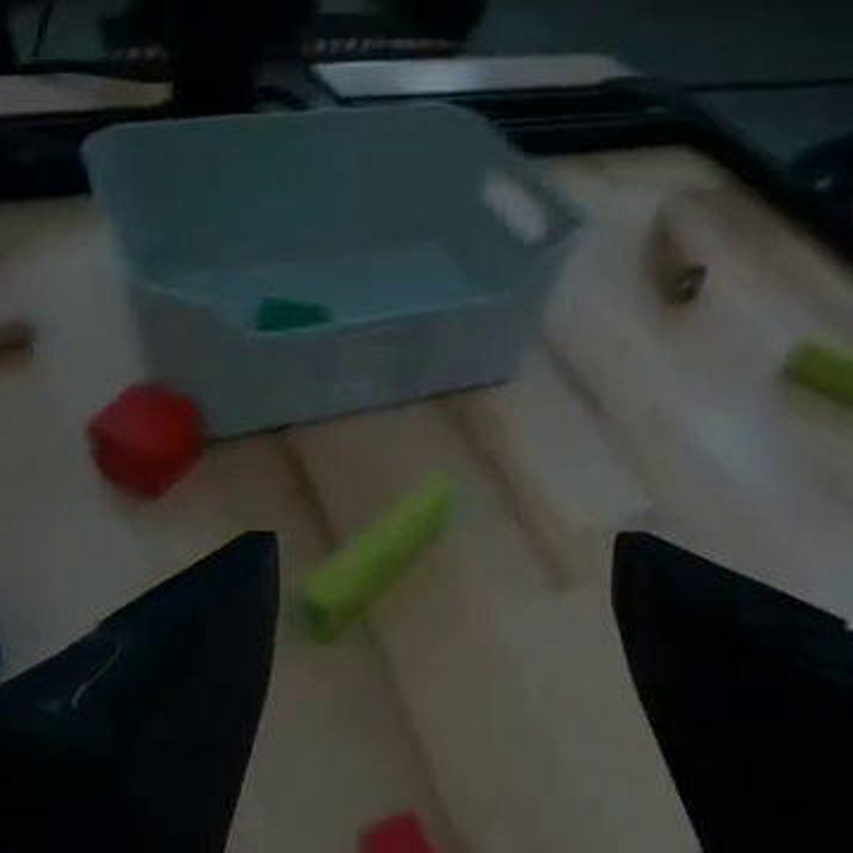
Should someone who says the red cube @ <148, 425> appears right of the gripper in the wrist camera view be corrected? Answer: Yes
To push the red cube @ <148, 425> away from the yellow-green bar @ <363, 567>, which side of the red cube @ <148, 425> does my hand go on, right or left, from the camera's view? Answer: Right
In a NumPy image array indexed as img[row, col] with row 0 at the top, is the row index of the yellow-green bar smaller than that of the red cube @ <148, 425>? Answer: No
